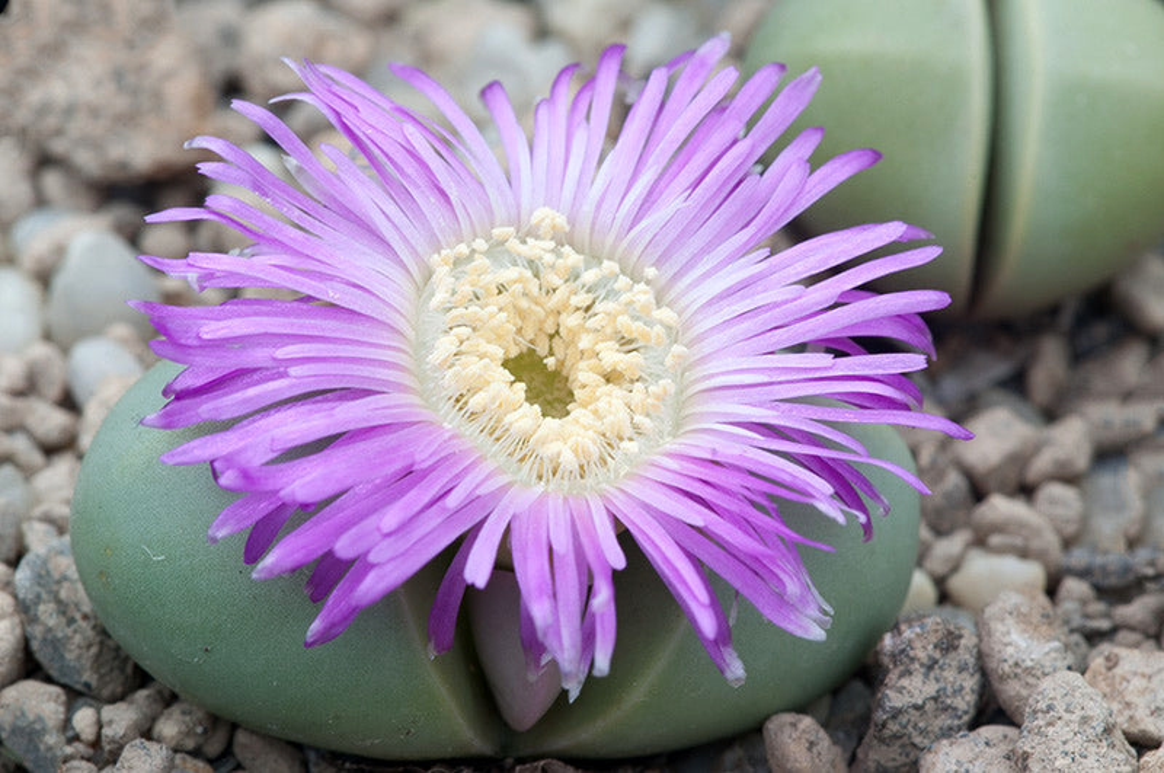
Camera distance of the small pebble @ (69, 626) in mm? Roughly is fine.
108mm
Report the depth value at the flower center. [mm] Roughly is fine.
109mm
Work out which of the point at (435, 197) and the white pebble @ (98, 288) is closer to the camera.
The point at (435, 197)
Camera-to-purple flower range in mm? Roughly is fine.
109mm
